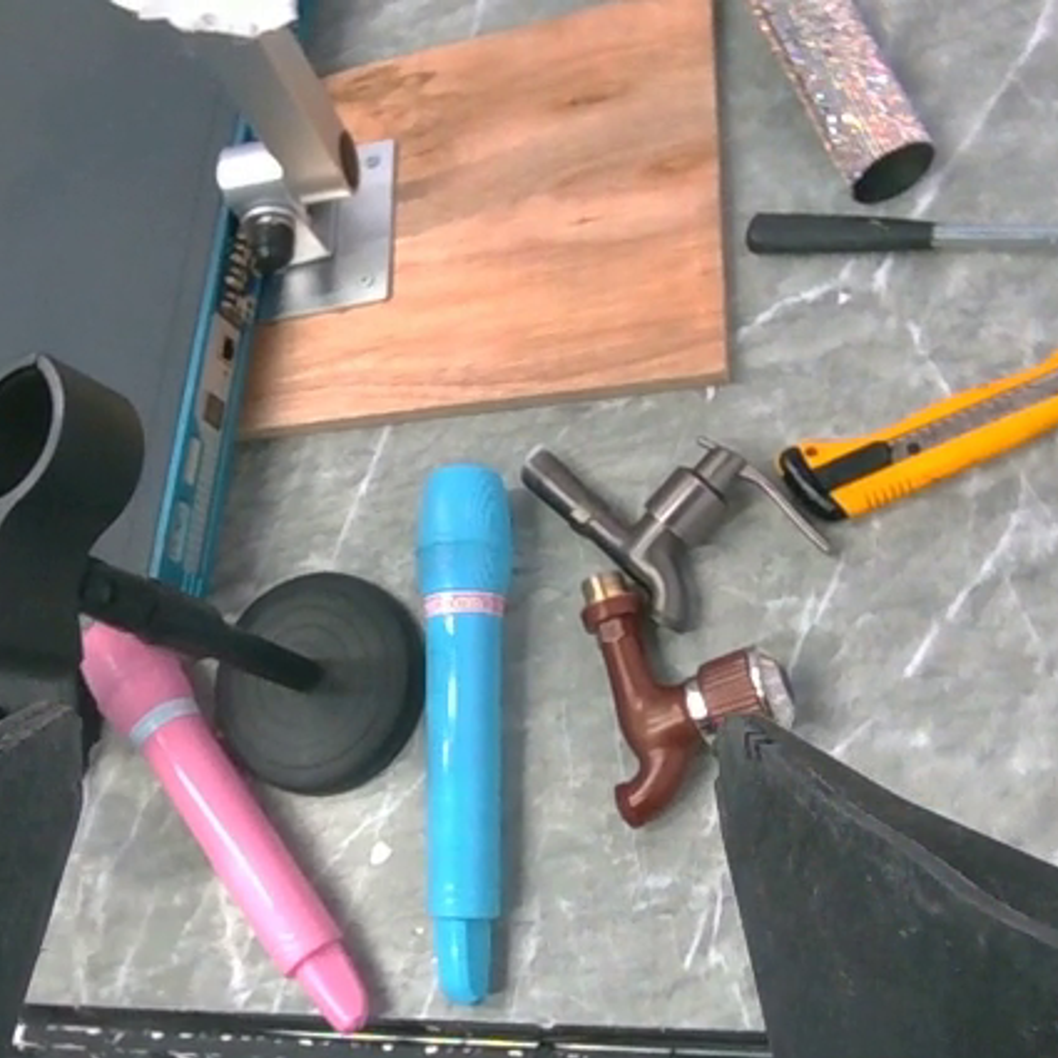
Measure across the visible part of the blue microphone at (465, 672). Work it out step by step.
True size ≈ 23.3 cm
Edges: (465, 464), (465, 1001)
Size in the image = 1001 - 464 = 537 px
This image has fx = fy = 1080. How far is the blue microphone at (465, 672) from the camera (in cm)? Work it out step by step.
Depth = focal length * true size / size in the image = 1080 * 23.3 / 537 = 46.9 cm
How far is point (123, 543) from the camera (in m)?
0.526
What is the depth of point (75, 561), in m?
0.349
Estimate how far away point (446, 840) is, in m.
0.463
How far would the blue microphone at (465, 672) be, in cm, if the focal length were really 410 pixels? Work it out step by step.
Depth = focal length * true size / size in the image = 410 * 23.3 / 537 = 17.8 cm
